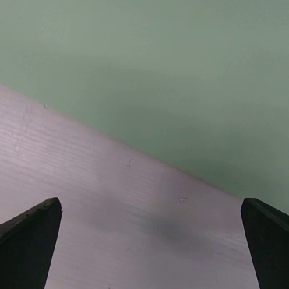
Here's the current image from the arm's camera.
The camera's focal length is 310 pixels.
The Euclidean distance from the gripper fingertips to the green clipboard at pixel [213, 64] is 4in.
